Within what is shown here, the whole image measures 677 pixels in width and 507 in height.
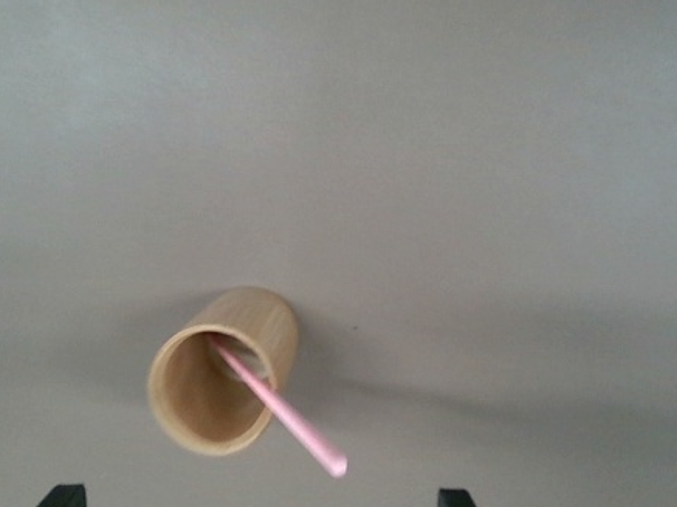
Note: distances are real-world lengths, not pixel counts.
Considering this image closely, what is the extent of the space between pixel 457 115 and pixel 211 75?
0.184 m

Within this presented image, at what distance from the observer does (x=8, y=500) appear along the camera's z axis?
0.509 m

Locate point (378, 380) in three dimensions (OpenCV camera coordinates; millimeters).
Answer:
(32, 103, 481)

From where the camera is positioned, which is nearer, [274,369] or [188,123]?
[274,369]

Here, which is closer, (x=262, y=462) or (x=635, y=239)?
(x=635, y=239)

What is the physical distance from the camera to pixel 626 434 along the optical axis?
48.3 centimetres

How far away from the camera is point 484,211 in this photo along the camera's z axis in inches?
18.03

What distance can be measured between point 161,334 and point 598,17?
0.401 metres

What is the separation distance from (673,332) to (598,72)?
0.671 ft

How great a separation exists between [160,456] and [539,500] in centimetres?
32.1

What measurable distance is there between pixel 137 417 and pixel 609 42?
465 millimetres

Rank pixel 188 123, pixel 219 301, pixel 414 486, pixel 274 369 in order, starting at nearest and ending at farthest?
1. pixel 274 369
2. pixel 219 301
3. pixel 188 123
4. pixel 414 486

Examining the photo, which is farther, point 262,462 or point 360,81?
point 262,462

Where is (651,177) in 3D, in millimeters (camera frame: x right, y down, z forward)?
(228, -55, 451)

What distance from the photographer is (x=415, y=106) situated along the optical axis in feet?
1.467

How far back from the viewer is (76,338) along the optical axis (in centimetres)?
48.3

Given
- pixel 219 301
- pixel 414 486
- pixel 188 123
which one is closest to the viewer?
pixel 219 301

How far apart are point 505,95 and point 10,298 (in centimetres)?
42.2

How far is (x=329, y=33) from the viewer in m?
0.441

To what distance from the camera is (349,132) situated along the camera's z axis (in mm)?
451

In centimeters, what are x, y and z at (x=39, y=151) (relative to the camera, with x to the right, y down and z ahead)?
(-23.4, -8.0, 46.0)

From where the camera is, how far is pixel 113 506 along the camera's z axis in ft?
1.663

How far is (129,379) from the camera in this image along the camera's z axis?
48.8 centimetres
